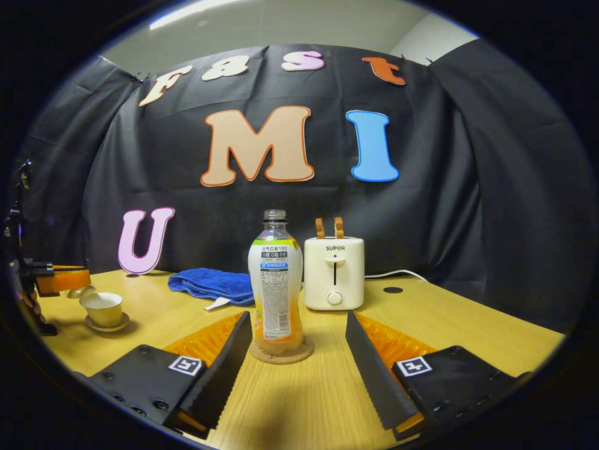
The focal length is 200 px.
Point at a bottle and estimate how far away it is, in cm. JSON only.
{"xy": [274, 255], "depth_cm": 21.7}
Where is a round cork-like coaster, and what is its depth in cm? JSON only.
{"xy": [299, 355], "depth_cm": 23.5}
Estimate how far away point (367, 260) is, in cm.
65.1
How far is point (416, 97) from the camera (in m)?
0.59
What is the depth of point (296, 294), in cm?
23.5
